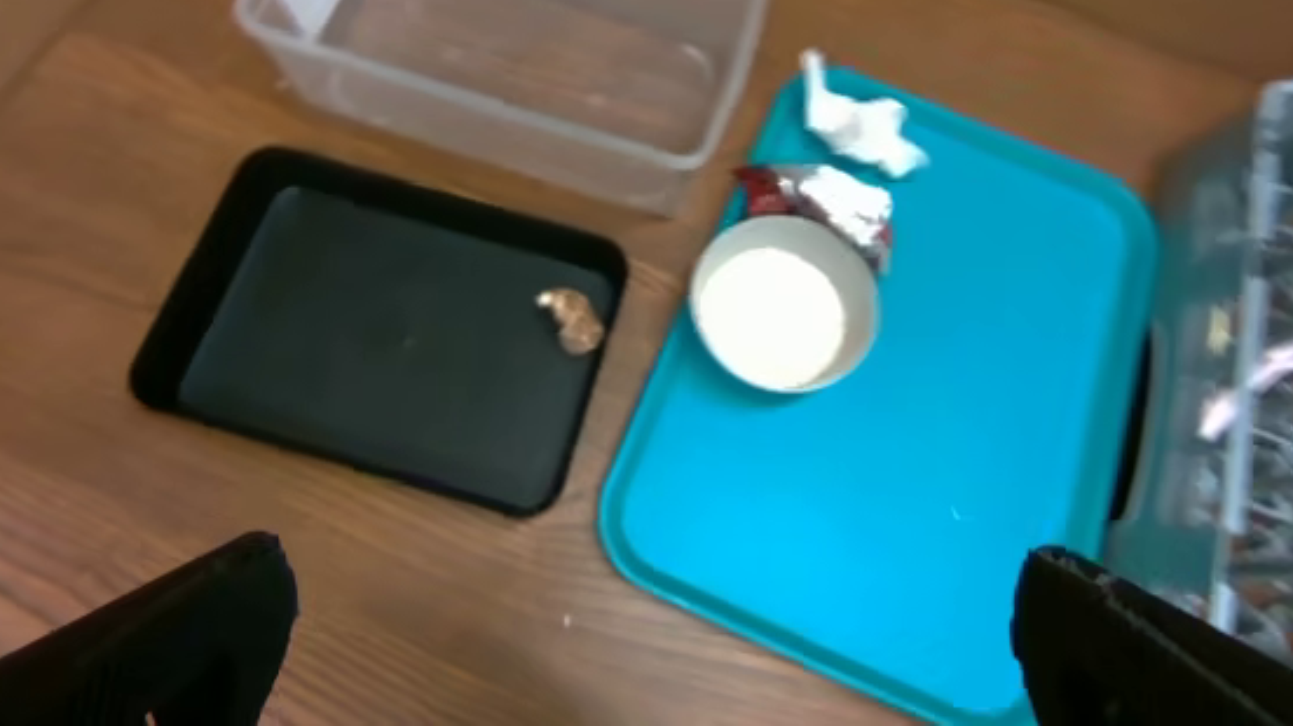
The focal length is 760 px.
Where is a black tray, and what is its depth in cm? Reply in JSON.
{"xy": [373, 329], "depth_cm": 50.4}
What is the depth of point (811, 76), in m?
0.55
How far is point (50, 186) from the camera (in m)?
0.53
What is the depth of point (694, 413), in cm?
50.2
